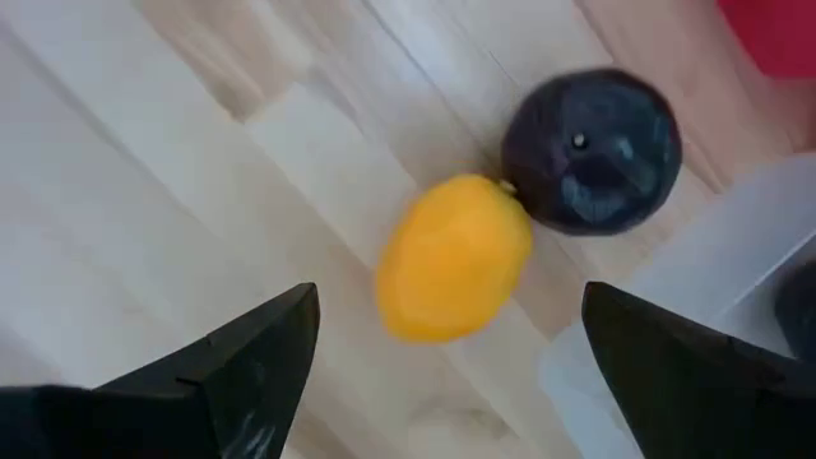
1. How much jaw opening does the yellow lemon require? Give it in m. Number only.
0.051
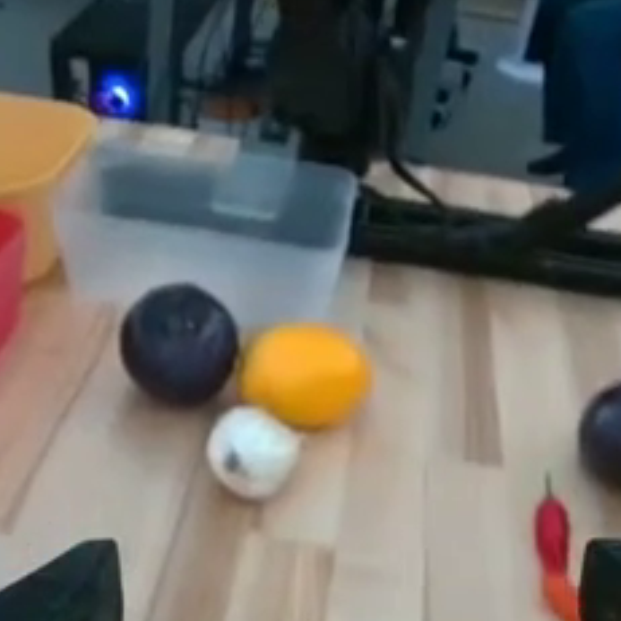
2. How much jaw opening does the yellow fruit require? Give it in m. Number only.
0.071
